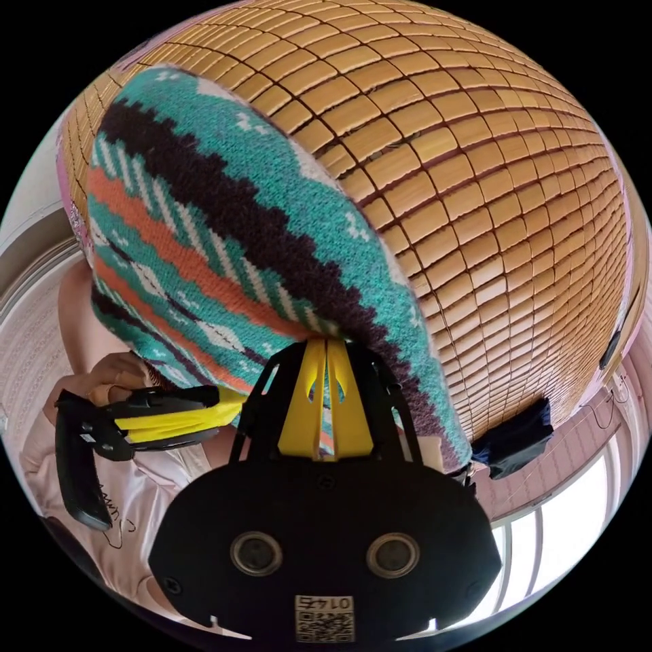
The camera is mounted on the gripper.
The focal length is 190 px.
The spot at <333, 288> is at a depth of 11.1 cm.
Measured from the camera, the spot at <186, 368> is 20.7 cm away.
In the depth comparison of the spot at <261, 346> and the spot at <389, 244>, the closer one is the spot at <389, 244>.
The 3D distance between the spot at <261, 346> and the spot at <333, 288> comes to 8.7 cm.
